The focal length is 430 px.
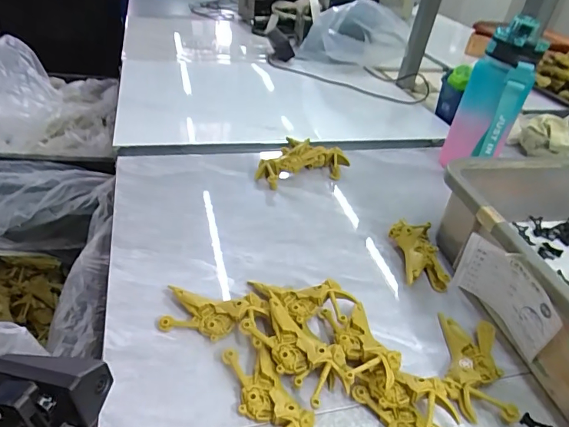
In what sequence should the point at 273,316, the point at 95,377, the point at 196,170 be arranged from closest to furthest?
the point at 95,377
the point at 273,316
the point at 196,170

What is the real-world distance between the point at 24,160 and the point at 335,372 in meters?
0.638

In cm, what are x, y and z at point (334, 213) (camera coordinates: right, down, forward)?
(6.2, 0.0, 54.0)

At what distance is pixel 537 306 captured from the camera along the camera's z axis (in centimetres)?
36.7

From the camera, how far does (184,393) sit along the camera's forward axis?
338mm

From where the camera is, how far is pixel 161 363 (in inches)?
13.97

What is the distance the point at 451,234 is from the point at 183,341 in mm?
308

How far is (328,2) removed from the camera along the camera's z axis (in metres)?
1.086

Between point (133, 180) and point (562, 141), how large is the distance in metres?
0.657

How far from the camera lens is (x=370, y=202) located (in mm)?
586

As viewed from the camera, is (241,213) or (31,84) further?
(31,84)

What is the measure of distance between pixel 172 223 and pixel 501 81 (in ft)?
1.493

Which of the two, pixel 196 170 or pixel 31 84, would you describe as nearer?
pixel 196 170

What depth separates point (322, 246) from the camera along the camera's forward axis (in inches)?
19.35

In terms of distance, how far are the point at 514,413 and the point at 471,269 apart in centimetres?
13.0

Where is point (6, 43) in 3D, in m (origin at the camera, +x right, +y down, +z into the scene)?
(-0.557, -0.341, 0.840)

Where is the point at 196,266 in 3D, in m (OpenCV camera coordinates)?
(-0.091, 0.055, 0.447)

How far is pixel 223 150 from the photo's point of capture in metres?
0.637

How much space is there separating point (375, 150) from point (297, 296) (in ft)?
1.205

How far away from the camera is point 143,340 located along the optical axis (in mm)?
370

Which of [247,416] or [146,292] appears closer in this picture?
[247,416]

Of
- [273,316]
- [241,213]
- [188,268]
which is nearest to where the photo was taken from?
[273,316]

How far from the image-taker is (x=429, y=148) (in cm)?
71.9
